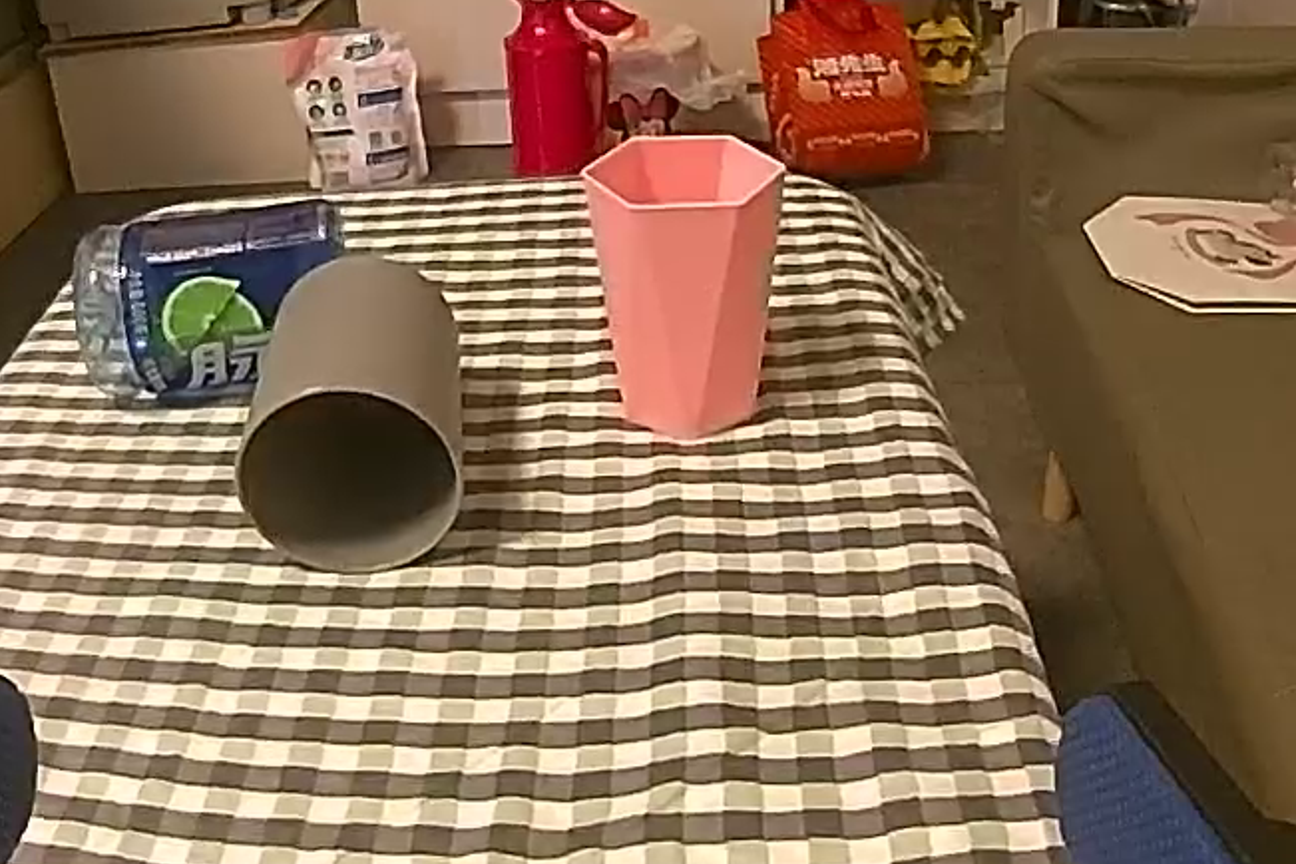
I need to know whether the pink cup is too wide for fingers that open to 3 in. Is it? No.
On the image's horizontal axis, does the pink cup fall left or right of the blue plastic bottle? Right.
